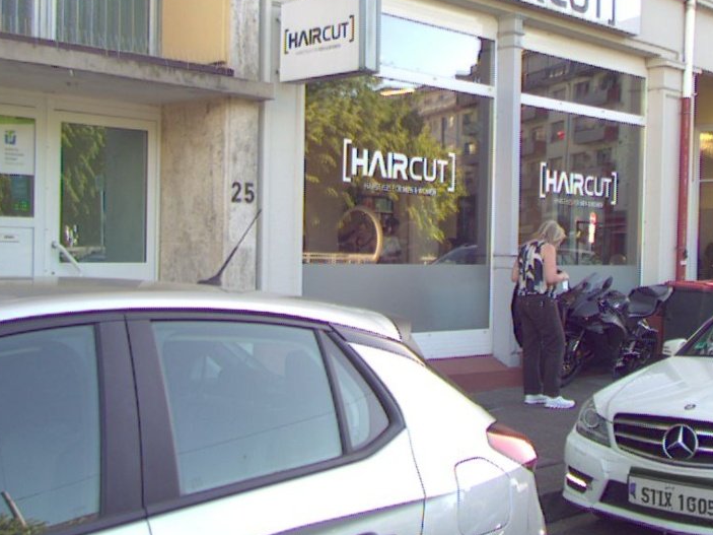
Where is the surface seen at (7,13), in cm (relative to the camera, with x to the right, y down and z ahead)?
(-258, -180, 723)

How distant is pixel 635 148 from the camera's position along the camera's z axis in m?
12.6

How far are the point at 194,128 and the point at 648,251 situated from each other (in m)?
6.61

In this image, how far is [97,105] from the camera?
780 centimetres

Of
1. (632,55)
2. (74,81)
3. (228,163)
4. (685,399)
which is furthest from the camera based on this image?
(632,55)

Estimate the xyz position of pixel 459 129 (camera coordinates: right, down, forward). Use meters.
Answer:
(1.03, -1.35, 10.34)

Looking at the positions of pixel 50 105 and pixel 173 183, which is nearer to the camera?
pixel 50 105

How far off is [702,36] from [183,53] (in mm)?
7560

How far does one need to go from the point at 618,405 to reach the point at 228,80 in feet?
11.8

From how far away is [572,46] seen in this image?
441 inches

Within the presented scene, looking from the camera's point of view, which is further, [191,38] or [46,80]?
[191,38]

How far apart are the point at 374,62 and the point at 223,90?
1.90 meters

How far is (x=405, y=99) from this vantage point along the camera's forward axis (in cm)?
1613

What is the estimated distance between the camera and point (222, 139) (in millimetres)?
7700

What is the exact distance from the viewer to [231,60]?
25.0 ft

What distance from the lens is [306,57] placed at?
777 centimetres

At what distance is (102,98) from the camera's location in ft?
25.7

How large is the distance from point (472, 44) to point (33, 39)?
537cm

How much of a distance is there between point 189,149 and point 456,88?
10.2 feet

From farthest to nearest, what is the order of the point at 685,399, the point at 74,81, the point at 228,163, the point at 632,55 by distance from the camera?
the point at 632,55 > the point at 228,163 > the point at 74,81 > the point at 685,399

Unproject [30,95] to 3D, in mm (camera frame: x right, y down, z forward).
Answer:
(-2451, -1237, 7389)

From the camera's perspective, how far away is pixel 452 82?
32.1 ft
